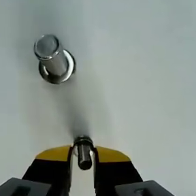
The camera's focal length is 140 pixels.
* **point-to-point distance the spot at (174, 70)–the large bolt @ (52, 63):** 14.9 cm.
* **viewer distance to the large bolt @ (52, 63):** 9.2 cm.
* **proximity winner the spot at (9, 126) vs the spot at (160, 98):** The spot at (9, 126).
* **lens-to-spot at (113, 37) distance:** 15.7 cm.
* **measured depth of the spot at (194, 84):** 16.9 cm.
